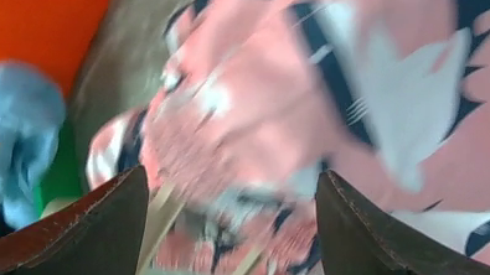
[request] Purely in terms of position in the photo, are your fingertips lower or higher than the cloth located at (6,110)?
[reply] lower
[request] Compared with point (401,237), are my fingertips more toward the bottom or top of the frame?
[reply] top
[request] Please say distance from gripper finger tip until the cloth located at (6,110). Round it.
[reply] 33 centimeters
